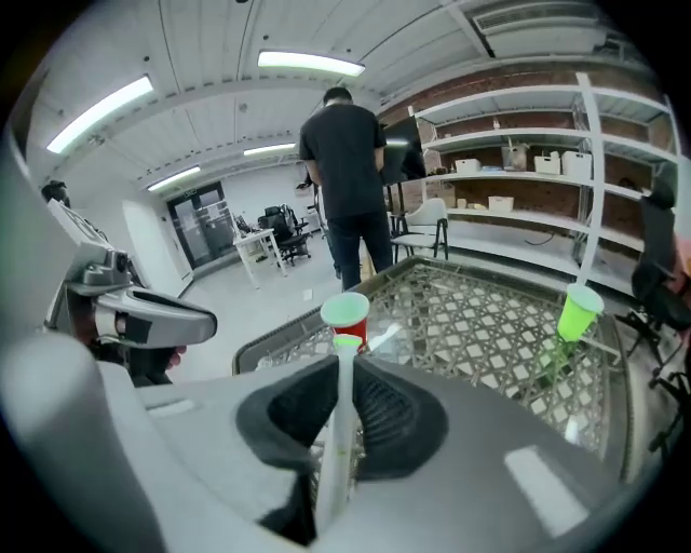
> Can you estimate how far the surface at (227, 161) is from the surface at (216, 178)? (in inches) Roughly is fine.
The distance is about 30in.
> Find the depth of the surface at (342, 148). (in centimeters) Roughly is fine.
Somewhere near 69cm.
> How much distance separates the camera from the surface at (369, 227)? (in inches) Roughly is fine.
It's 35in away.
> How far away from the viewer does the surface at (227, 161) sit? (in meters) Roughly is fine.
I'd say 3.10m.
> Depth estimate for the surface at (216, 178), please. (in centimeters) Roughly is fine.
Its depth is about 349cm.
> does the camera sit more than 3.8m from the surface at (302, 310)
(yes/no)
No.
